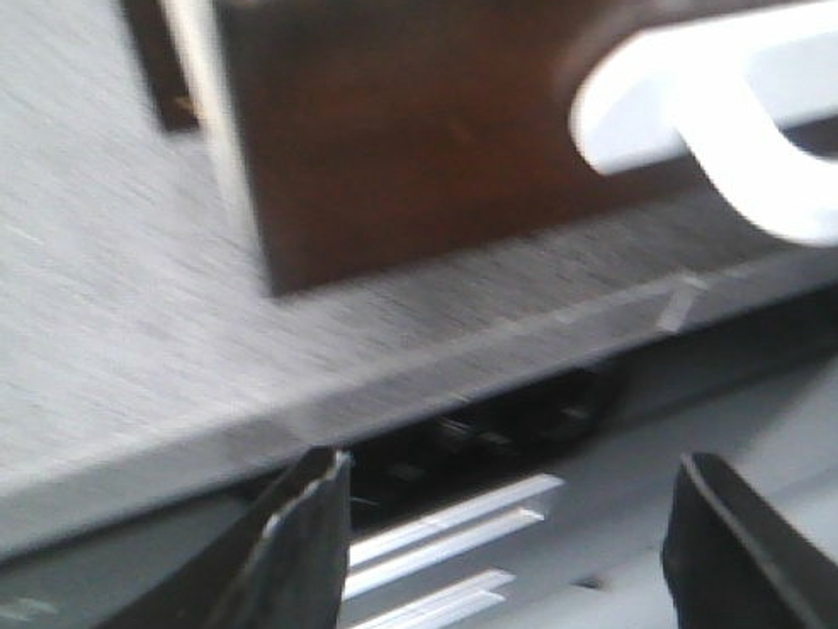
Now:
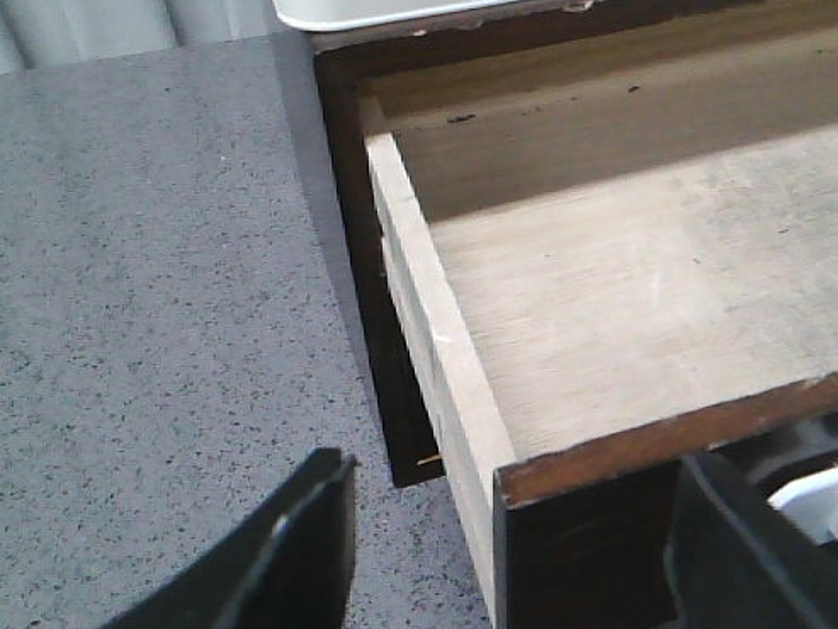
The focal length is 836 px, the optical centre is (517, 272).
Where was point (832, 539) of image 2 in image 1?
[684, 148]
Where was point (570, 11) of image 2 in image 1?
out of view
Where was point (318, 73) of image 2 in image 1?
out of view
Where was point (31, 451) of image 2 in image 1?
out of view
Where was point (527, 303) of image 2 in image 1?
out of view
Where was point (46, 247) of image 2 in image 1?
out of view
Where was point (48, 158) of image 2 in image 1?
out of view
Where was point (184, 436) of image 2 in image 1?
out of view
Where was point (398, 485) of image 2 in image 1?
[170, 134]
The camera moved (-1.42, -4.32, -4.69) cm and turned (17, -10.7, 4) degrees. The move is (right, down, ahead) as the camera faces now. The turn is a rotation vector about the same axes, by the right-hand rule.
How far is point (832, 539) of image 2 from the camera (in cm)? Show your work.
In image 1: (684, 148)
Lens distortion: small
Without the rotation = (684, 148) rotated by (-17, 10.7, -4) degrees = (854, 381)
Shift in y = 381 - 539 = -158 px
Pixels from centre = 381 - 272 = 109 px
Depth = (focal length × move down - pixels from centre × move ahead) / shift = (836 × (-4.32) - 109 × (-4.69)) / (-158) = (-3611.52 - (-511.21)) / (-158) = -3100.31 / (-158) = 19.6 cm
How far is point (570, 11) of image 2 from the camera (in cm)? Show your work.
In image 1: out of view, so can't triangulate
Depth ≈ 26.1 cm
